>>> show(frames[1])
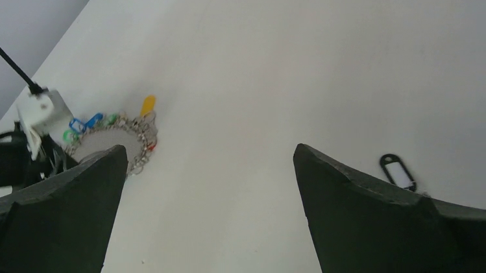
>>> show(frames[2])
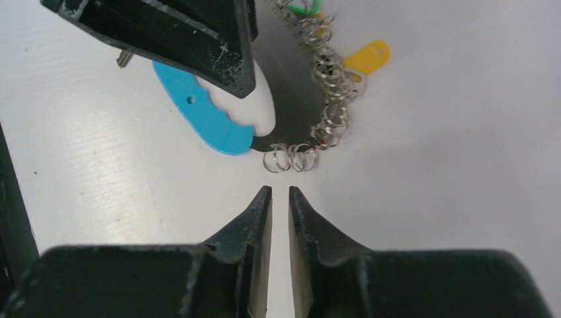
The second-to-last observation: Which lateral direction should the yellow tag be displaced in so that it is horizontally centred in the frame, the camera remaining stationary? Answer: Right.
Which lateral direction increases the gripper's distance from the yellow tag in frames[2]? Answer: Left.
